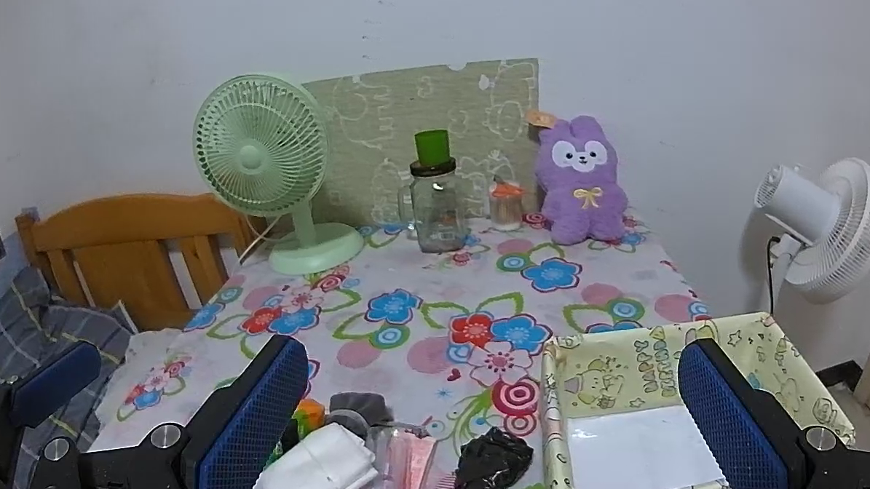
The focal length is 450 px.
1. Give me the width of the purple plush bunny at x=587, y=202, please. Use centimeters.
about 12.1 centimeters
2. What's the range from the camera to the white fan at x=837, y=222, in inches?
about 25.1 inches
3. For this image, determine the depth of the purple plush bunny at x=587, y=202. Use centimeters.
about 69.3 centimeters
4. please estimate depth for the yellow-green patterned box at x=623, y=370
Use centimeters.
about 33.7 centimeters
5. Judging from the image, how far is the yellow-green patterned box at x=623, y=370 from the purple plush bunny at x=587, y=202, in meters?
about 0.386 meters
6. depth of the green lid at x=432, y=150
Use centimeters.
about 67.6 centimeters
